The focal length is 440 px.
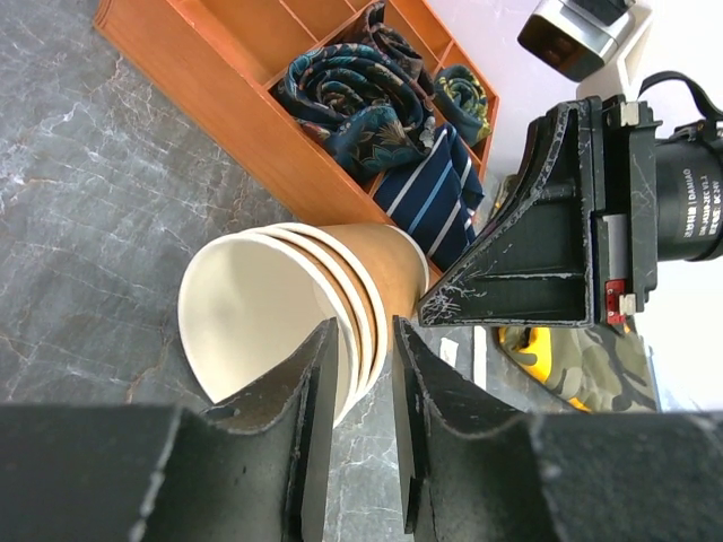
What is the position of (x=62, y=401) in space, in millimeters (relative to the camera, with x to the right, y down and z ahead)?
(-115, 49, 166)

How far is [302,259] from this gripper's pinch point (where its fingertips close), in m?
0.034

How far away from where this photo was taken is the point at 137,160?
226mm

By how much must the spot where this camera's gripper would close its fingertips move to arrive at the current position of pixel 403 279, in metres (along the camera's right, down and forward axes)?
(0.019, -0.015, 0.063)

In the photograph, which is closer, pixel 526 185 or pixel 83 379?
pixel 83 379

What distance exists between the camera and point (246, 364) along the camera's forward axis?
0.643 feet

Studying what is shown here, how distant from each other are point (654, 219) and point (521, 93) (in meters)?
0.401

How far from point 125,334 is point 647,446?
20.2 cm

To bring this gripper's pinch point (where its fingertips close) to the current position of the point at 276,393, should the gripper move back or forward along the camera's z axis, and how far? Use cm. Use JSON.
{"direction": "back", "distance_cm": 6.4}

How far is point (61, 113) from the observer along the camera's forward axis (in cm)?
20.9

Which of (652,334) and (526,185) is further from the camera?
(652,334)

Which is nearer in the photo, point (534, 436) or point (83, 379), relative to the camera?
point (534, 436)

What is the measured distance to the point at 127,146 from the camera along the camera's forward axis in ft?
0.740

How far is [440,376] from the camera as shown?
0.095m

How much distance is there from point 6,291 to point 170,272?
0.209 ft

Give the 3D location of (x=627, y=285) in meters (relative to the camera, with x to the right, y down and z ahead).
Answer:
(0.114, 0.005, 0.193)

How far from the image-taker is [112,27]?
236 millimetres

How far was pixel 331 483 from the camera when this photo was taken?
0.753 feet

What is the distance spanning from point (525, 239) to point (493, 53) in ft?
1.282

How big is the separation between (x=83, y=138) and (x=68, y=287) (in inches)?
3.07

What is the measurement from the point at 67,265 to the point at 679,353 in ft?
2.741

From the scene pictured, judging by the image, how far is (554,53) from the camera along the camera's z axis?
220mm

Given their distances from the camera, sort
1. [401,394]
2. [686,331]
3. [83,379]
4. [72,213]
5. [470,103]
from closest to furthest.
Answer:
[401,394]
[83,379]
[72,213]
[470,103]
[686,331]

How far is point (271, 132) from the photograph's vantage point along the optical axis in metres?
0.251

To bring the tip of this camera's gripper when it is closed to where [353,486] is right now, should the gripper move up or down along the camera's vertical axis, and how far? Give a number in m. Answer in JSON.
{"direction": "down", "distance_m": 0.096}

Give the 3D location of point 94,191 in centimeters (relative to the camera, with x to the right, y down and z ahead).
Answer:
(-12.8, -3.8, 20.5)

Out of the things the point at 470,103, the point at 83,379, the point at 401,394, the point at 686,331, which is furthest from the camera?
the point at 686,331
